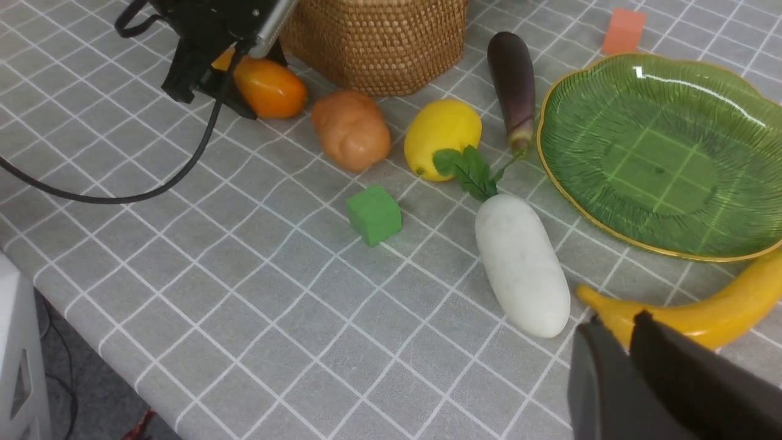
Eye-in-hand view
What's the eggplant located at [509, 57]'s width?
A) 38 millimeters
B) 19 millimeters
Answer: A
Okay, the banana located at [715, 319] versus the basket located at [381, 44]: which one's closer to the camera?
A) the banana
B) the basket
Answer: A
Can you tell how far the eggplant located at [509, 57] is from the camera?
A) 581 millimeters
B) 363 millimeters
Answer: A
